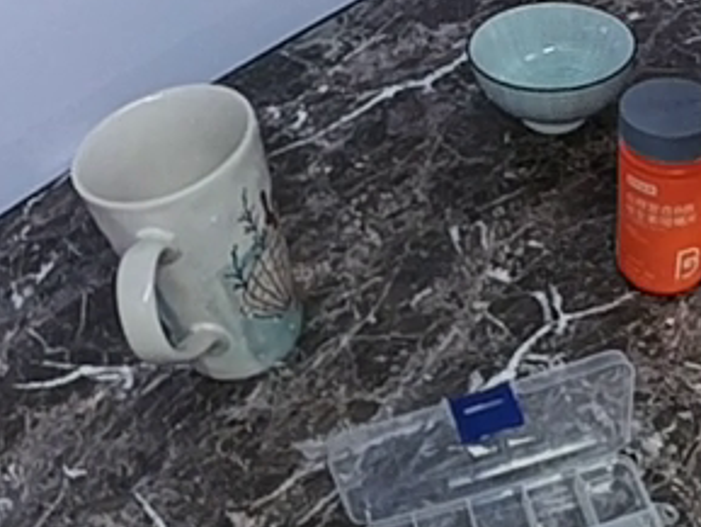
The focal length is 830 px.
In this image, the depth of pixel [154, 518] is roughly 15.6 inches.
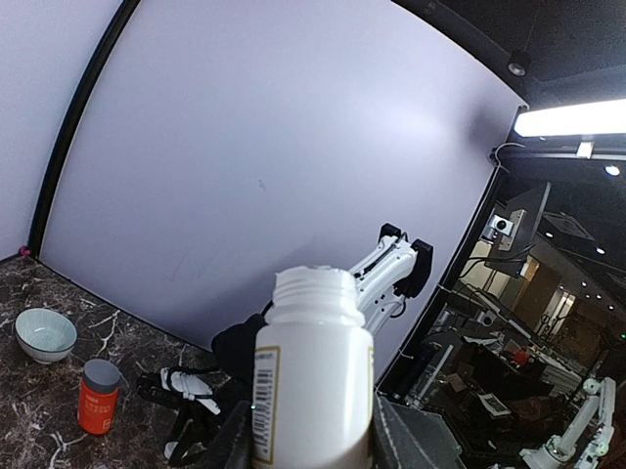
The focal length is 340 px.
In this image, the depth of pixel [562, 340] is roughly 151.4 inches.
